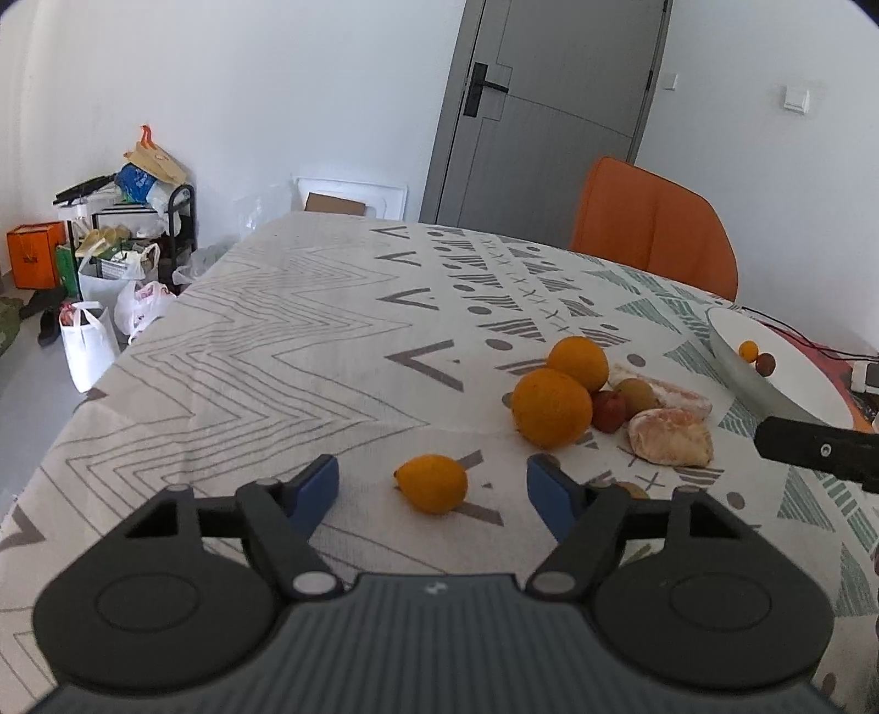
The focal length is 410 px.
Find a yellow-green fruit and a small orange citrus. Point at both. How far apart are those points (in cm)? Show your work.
Yellow-green fruit: at (638, 397), depth ~ 22.5 cm
Small orange citrus: at (432, 483), depth ~ 15.1 cm
Difference in the image plane ~ 12.6 cm
Depth difference = 22.5 - 15.1 = 7.4 cm
Total distance = sqrt(difference in the image plane**2 + depth difference**2) = sqrt(12.6**2 + 7.4**2) = 14.6 cm
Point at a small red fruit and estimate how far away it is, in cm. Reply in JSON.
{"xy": [608, 412], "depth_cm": 21.6}
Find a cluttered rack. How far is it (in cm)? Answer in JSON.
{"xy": [111, 263], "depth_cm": 111.1}
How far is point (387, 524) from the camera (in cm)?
14.7
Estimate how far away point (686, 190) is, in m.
0.764
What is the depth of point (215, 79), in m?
1.149
